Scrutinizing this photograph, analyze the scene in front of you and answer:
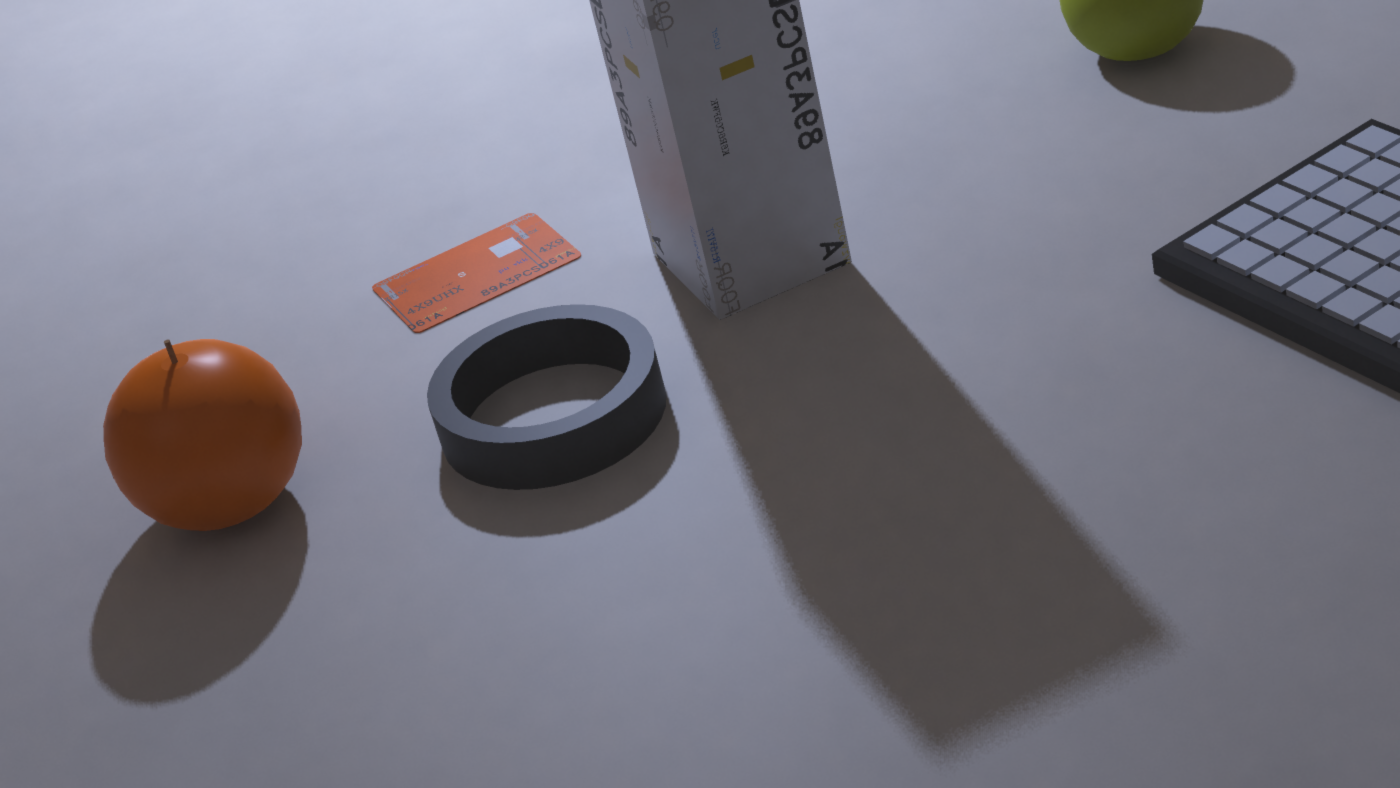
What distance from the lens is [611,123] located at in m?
1.270

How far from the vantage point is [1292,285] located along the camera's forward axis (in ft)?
3.322

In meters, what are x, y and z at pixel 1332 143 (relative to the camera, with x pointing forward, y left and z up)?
(1.096, -0.270, 0.107)

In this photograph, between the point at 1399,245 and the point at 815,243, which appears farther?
the point at 815,243

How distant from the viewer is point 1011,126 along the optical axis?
46.83 inches

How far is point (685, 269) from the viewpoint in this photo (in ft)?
3.683

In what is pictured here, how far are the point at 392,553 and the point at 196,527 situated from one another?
0.272 feet

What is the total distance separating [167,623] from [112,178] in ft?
1.280

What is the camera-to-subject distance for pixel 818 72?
126.9 cm

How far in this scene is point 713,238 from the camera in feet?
3.559

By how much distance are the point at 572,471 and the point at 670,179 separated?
0.140 m

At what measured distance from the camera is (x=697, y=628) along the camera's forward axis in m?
0.943

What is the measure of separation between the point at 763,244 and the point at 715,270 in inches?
0.94

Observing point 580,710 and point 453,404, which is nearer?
point 580,710

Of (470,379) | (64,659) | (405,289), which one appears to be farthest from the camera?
(405,289)

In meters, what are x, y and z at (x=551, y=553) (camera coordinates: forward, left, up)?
(0.997, 0.058, -0.062)

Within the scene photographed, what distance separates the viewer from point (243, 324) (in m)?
1.185
